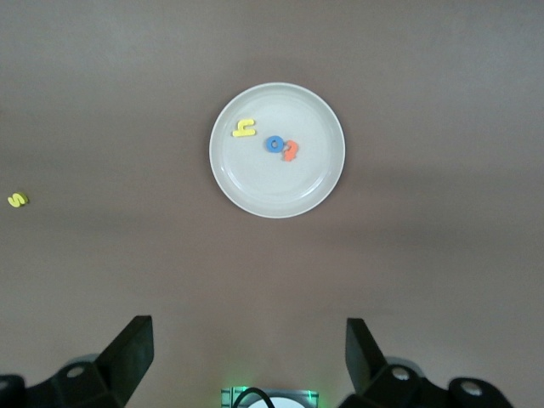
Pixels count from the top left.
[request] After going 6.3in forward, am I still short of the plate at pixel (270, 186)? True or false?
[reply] true
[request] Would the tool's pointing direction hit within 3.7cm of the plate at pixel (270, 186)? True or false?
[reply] false
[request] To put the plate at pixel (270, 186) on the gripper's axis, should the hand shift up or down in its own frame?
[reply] up
